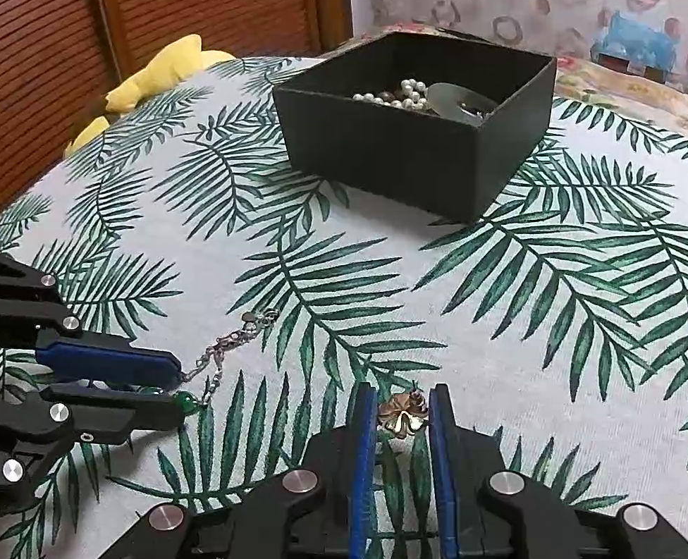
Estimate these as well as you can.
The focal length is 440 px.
<question>From this vantage point, how far off is the floral bedspread seen at (652,91) (centimeters)? Roughly is fine. Don't use digits.</question>
<answer>Ninety-six centimetres</answer>
<question>please estimate depth for the point at (673,274)
Report lengths in centimeters. Roughly is fine. Don't use digits.</question>
<answer>Seventeen centimetres</answer>
<question>does the yellow soft toy seen at (158,77) sit closer to the lens than the black box seen at (419,134) does
Reply YES or NO.</question>
<answer>NO</answer>
<question>Tell me the distance from the viewpoint to the point at (595,113). Report lengths in centimeters. Roughly is fine. Don't use digits.</question>
<answer>Twenty-eight centimetres</answer>
<question>Camera distance of the point at (649,60) (centimeters)? Roughly is fine. Don't use digits.</question>
<answer>One hundred thirty-three centimetres</answer>
<question>What's the camera depth reading for the point at (649,396) (centimeters)? Roughly is fine. Don't use digits.</question>
<answer>Thirteen centimetres</answer>
